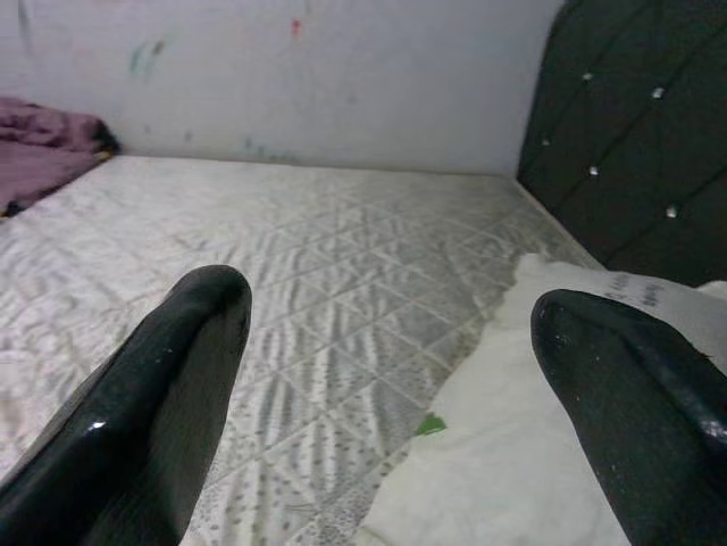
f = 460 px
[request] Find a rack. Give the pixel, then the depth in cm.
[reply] Rack not found.
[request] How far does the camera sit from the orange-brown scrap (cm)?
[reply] Orange-brown scrap not found.
